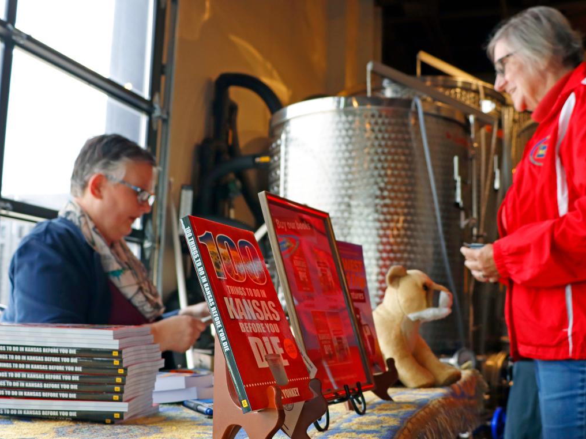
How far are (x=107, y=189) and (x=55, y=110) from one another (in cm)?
85

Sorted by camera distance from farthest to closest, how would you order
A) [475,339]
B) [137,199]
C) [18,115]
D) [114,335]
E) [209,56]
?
[209,56] > [475,339] > [18,115] > [137,199] > [114,335]

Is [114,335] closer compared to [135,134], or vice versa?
[114,335]

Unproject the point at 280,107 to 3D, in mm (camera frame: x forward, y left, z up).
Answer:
(4108, 76, 690)

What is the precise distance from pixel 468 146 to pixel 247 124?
163cm

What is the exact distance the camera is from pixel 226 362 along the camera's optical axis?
90 centimetres

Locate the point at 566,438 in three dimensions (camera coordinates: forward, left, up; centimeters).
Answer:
(148, -61, -49)

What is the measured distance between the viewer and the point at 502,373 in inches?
133

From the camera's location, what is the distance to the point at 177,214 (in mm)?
3546

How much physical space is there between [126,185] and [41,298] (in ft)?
1.81

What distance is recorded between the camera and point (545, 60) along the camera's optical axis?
69.7 inches

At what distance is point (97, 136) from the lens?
2240mm

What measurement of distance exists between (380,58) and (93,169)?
474 centimetres

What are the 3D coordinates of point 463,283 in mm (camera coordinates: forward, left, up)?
(2960, -760, -284)

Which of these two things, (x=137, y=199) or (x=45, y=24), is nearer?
(x=137, y=199)

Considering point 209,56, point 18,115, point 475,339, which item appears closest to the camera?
point 18,115

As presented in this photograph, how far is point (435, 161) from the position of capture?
2844mm

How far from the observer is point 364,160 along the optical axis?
2.79 metres

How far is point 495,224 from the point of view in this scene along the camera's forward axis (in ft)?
11.8

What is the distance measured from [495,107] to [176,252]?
213 centimetres

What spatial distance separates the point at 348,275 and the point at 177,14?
8.44 feet

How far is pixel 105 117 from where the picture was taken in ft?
10.6

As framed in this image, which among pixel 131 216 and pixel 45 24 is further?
pixel 45 24
